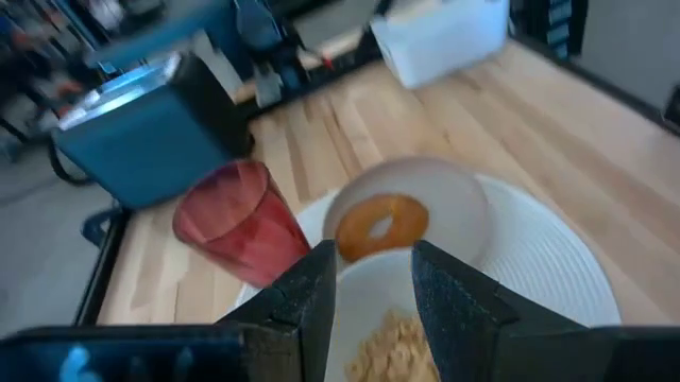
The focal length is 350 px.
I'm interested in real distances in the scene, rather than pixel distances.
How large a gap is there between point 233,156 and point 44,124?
5067 millimetres

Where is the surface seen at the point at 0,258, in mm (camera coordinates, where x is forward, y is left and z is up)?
(2654, 2664, -498)

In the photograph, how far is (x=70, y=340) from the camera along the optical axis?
3.5cm

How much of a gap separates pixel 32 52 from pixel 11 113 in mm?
740

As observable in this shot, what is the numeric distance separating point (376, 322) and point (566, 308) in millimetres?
156

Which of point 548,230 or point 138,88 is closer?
point 548,230

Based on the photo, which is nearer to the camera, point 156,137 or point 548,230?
point 548,230

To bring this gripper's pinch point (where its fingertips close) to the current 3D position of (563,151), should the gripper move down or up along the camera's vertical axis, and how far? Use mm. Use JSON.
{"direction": "up", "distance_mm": 68}

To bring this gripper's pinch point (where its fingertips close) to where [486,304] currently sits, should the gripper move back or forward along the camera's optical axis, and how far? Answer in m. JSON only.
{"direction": "back", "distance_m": 0.044}

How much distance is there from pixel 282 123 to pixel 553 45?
59.3cm

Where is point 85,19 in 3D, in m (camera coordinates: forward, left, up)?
(0.933, 0.706, 0.480)

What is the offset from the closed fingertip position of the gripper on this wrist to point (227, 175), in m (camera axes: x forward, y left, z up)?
(0.206, 0.116, 0.036)

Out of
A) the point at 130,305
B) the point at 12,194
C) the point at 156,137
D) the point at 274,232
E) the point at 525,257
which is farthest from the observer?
the point at 12,194

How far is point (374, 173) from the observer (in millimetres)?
441

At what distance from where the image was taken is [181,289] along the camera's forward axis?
455mm

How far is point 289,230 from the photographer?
300mm

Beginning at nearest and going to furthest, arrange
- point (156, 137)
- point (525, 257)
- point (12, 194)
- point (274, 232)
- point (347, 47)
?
point (274, 232)
point (525, 257)
point (156, 137)
point (347, 47)
point (12, 194)

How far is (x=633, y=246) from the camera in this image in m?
0.294

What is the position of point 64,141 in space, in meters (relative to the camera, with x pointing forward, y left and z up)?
(0.501, 0.410, 0.078)

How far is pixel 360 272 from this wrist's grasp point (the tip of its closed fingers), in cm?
18.4

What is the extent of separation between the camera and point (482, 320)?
0.062 m

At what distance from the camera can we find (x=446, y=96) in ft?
1.723

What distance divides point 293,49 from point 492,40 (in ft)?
1.120

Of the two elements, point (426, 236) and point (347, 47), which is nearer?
point (426, 236)

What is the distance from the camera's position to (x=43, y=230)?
8.938ft

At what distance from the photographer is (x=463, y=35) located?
524 millimetres

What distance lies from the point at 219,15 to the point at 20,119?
4.668 m
